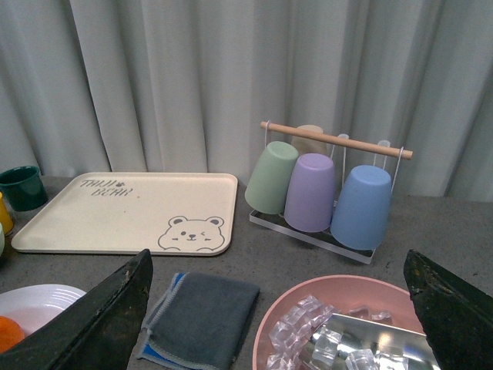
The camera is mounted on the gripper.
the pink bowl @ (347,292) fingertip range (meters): 0.273
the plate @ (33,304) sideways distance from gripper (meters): left by 0.286
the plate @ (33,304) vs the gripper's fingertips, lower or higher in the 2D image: lower
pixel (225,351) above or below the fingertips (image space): below
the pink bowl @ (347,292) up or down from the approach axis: down
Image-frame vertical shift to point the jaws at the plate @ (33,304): down
